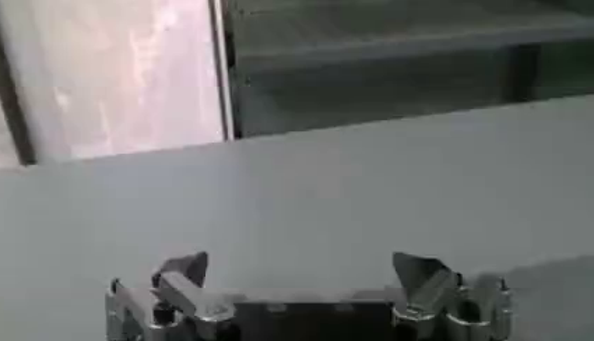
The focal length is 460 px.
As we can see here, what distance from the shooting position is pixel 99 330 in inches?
9.59

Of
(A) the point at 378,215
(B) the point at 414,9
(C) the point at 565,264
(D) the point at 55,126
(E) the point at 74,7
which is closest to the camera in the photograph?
(C) the point at 565,264

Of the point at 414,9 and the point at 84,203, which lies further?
the point at 414,9

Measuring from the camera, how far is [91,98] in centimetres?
150.3

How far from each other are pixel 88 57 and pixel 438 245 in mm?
1435

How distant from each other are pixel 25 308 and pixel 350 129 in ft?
1.01

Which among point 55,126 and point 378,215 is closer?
point 378,215

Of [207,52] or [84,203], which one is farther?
[207,52]

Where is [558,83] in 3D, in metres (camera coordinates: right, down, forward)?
(0.774, -0.261, 1.390)

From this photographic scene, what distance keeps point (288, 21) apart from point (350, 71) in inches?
11.47

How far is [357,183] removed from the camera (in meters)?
0.37

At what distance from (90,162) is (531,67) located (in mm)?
1420

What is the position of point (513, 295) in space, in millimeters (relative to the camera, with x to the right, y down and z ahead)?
(117, 68, 259)

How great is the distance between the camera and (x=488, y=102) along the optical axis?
1519 millimetres

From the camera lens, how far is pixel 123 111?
5.043 ft

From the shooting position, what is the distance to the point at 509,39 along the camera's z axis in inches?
41.11

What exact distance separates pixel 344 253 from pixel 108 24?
136.9 cm

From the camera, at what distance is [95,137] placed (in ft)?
5.15

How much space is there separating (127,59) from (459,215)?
1370mm

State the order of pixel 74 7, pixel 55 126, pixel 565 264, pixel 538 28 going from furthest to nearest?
pixel 55 126 > pixel 74 7 > pixel 538 28 > pixel 565 264

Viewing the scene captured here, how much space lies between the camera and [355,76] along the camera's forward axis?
1386 mm

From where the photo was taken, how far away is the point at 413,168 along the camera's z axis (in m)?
0.38

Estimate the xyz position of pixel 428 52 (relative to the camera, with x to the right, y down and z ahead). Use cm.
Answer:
(28.6, -25.9, 101.1)
